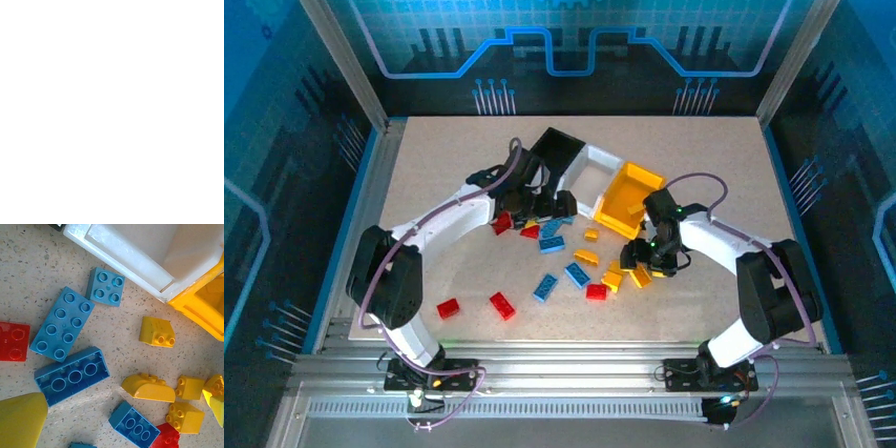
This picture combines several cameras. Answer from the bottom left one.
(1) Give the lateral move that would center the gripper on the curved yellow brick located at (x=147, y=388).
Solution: Right: 13 millimeters.
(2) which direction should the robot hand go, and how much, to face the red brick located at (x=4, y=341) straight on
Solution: Left: 106 millimeters, up: 4 millimeters.
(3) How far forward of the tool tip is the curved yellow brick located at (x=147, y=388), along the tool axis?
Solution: 90 millimeters.
